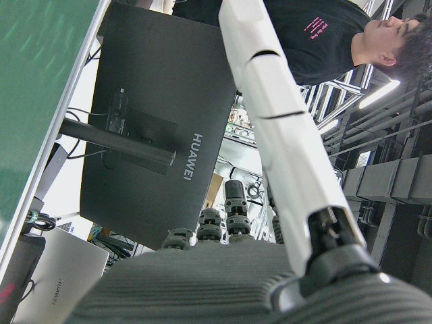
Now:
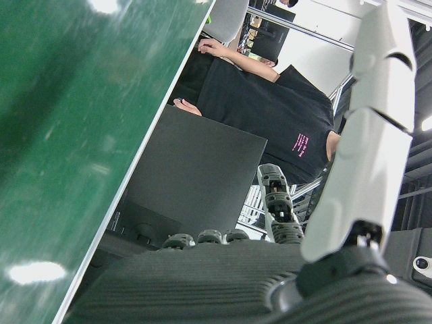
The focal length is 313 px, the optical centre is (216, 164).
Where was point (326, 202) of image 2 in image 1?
on the gripper
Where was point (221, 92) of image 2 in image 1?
hidden
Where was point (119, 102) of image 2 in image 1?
out of view
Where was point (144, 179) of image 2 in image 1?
[141, 87]
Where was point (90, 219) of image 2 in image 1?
[49, 70]
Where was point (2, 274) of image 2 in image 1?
out of view
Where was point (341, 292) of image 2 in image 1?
on the gripper
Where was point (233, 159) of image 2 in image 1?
[219, 58]
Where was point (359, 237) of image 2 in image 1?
on the gripper
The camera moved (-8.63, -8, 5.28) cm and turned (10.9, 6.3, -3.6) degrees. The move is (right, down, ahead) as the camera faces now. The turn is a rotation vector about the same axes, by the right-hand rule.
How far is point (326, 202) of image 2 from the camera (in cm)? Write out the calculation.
In image 1: it moves with the camera, so can't triangulate
Depth by eye ≈ 7.6 cm
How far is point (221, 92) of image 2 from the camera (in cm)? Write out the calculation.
In image 1: hidden, so can't triangulate
Depth by eye ≈ 135.4 cm
